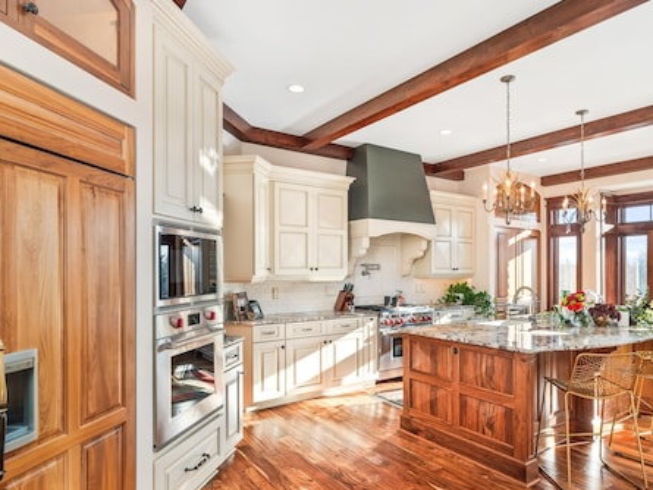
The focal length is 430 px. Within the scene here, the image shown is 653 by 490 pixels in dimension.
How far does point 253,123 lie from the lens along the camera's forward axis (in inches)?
193

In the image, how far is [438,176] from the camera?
6.71 metres

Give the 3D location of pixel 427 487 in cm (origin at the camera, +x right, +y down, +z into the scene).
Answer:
(67, 159, 270)

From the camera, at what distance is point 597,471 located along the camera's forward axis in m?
2.80

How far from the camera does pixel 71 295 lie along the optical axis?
182 centimetres

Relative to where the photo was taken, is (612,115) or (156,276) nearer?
(156,276)

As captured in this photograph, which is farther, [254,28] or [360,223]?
[360,223]

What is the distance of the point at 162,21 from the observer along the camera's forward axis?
97.0 inches

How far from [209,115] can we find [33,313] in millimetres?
1745

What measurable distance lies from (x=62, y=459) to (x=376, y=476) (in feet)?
6.34

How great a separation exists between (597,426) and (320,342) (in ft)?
9.04

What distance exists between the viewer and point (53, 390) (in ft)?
5.71

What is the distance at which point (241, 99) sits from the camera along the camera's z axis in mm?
4210

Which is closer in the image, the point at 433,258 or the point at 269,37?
the point at 269,37

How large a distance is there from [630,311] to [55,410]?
178 inches

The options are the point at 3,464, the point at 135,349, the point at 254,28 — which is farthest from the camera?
the point at 254,28

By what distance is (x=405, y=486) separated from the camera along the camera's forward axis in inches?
108

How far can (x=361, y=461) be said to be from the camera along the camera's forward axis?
313 centimetres

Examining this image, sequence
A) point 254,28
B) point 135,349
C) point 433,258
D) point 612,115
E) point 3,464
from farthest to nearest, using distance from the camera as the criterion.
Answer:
point 433,258, point 612,115, point 254,28, point 135,349, point 3,464

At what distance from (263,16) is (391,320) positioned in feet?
11.7

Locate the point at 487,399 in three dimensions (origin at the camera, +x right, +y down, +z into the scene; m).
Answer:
(1.19, 1.14, 3.03)

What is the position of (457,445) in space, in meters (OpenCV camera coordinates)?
(1.02, 1.56, 3.20)

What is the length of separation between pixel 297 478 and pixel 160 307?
5.02 ft
